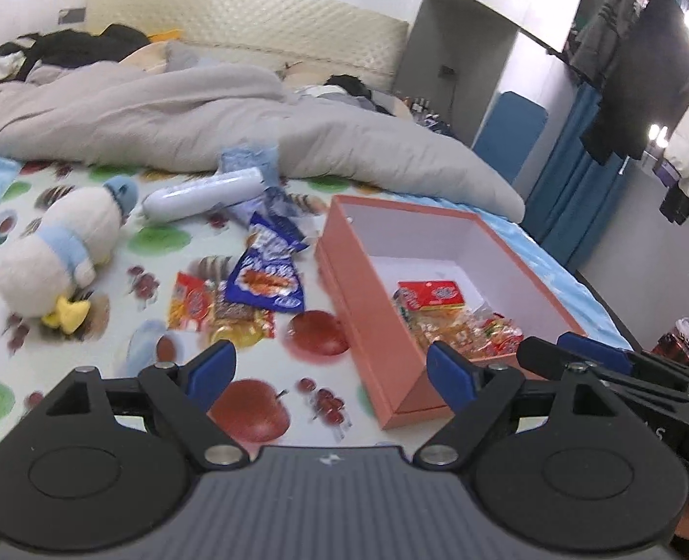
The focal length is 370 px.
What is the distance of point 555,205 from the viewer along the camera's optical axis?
86.62 inches

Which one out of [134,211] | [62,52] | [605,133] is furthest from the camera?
[605,133]

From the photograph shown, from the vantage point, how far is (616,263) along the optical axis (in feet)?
6.29

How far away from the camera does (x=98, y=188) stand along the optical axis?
0.42 m

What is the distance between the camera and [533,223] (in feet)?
7.86

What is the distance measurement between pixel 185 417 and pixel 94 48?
1.59m

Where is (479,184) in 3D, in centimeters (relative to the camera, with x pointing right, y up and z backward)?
(38.7, 26.9, -96.9)

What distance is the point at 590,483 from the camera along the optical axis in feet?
0.15

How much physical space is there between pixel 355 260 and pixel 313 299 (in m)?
0.11

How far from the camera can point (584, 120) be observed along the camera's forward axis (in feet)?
6.16

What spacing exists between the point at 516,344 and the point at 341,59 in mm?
1856

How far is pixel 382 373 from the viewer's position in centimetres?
40.4

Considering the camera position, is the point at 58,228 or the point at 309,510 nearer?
the point at 309,510

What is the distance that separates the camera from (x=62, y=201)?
37.2 cm

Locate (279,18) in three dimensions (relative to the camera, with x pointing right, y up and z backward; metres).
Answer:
(-0.331, 1.354, -1.531)

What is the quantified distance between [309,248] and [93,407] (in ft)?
1.90

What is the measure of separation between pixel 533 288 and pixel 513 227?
526 mm

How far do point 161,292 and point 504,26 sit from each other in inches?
83.42

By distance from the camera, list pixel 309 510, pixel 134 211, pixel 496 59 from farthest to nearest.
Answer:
pixel 496 59, pixel 134 211, pixel 309 510

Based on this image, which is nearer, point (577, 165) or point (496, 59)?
point (496, 59)

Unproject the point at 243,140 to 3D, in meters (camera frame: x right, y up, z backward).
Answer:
(-0.214, 0.296, -0.721)

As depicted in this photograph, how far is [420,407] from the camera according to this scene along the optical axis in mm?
386

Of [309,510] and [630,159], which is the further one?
[630,159]
